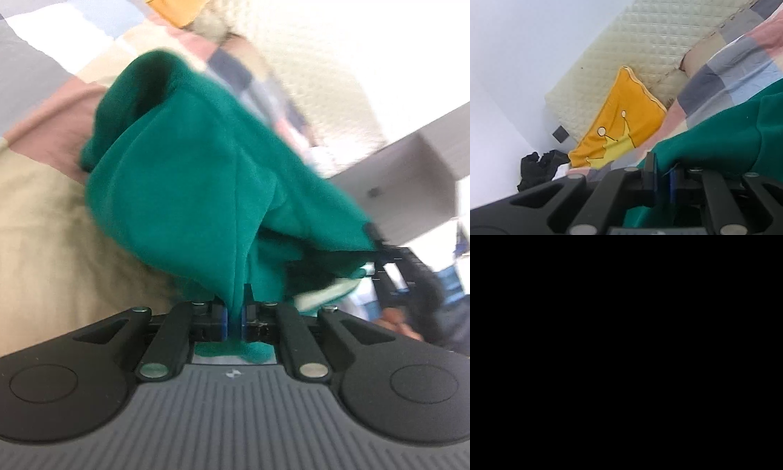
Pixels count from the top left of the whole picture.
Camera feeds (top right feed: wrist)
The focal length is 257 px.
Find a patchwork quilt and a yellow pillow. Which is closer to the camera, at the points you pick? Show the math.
Patchwork quilt: at (776, 27), depth: about 71.4 cm
Yellow pillow: at (613, 117), depth: about 118.5 cm
Compare the depths: 71.4 < 118.5
Closer: patchwork quilt
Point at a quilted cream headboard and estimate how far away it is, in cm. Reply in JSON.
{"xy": [690, 3], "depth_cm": 108.6}
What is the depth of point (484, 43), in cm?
146.8
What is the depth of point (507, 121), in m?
1.638
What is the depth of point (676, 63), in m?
1.170
